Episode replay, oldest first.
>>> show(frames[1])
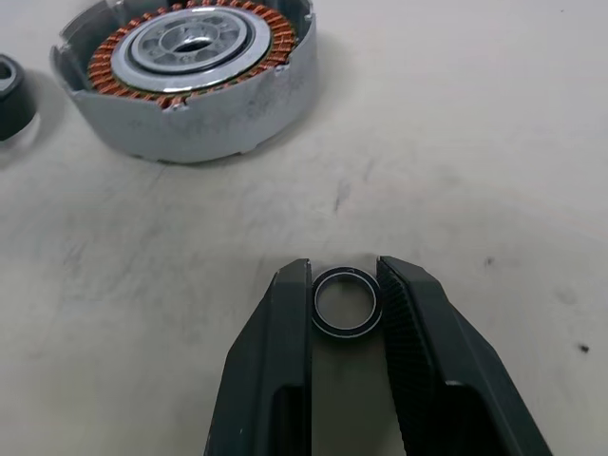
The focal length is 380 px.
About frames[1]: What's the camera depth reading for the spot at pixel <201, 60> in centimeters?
The depth is 12.6 cm.

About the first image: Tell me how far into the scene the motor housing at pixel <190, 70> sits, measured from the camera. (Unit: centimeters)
Roughly 12.4 cm from the viewpoint.

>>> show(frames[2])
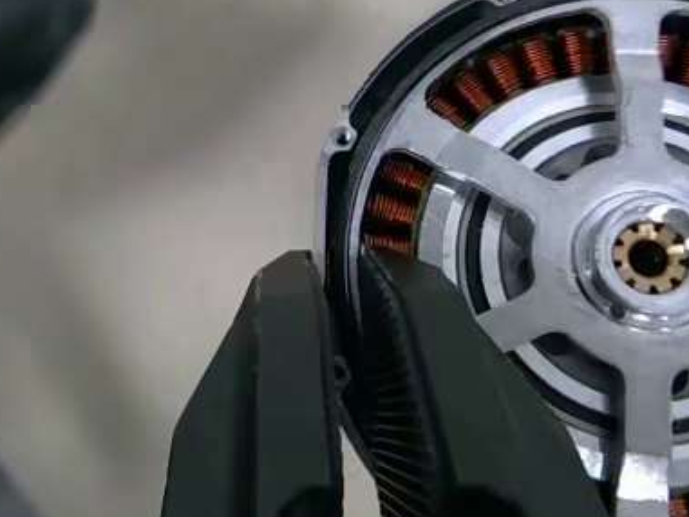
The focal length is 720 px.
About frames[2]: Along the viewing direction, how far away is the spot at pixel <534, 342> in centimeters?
The spot at pixel <534, 342> sits about 9.6 cm away.

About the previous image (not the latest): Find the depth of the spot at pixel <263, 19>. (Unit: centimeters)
14.4 cm or so.

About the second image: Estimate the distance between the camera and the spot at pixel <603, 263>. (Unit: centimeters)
It's roughly 9.0 cm from the lens.

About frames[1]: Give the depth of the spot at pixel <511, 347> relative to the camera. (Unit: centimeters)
It's 9.1 cm away.

